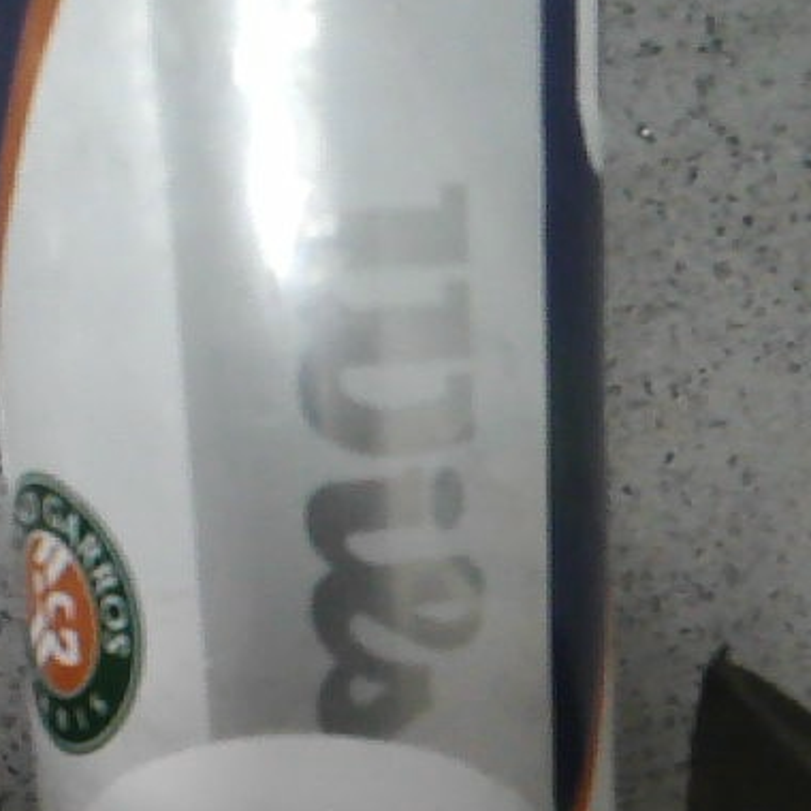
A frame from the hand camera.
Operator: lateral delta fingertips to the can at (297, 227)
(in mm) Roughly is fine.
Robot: 5 mm left or so.
